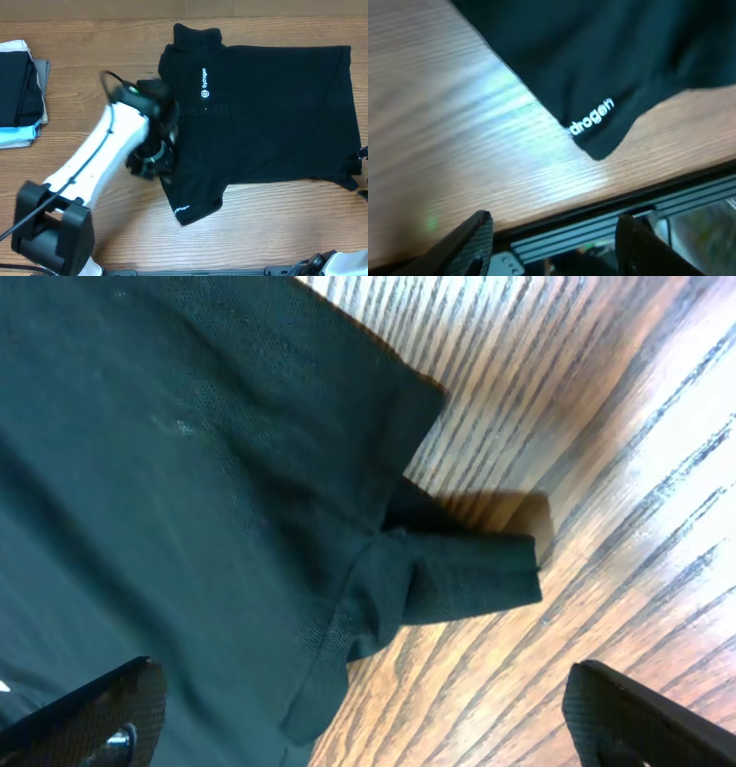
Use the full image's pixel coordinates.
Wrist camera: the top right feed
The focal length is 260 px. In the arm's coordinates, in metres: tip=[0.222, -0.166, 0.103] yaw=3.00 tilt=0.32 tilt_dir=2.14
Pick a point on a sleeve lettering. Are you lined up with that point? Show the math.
Sleeve lettering: pixel (589, 119)
Spot straight below the gripper: (520, 76)
Error right in the picture ≈ 0.050 m
Error up in the picture ≈ -0.037 m
Picture right, in the arm's axes = (cos(yaw), sin(yaw)) = (cos(3.00), sin(3.00)) = (-0.990, 0.141)
Picture up, in the arm's axes = (-sin(yaw), cos(yaw)) = (-0.141, -0.990)
Move = error right · picture right + error up · picture up = 0.050 · (-0.990, 0.141) + (-0.037) · (-0.141, -0.990) = (-0.044, 0.044) m
Goal = tip + move = (0.222, -0.166) + (-0.044, 0.044) = (0.178, -0.122) m
Length of the move = √((-0.044)² + 0.044²) = 0.062 m
Lined up (within 0.02 m)? 0.062 ≥ 0.02, so no
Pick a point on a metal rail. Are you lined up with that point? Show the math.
Metal rail: pixel (684, 203)
Spot straight below the gripper: (520, 76)
Error right in the picture ≈ 0.183 m
Error up in the picture ≈ -0.183 m
Picture right, in the arm's axes = (cos(yaw), sin(yaw)) = (cos(3.00), sin(3.00)) = (-0.990, 0.141)
Picture up, in the arm's axes = (-sin(yaw), cos(yaw)) = (-0.141, -0.990)
Move = error right · picture right + error up · picture up = 0.183 · (-0.990, 0.141) + (-0.183) · (-0.141, -0.990) = (-0.155, 0.207) m
Goal = tip + move = (0.222, -0.166) + (-0.155, 0.207) = (0.067, 0.041) m
Length of the move = √((-0.155)² + 0.207²) = 0.259 m
Lined up (within 0.02 m)? 0.259 ≥ 0.02, so no
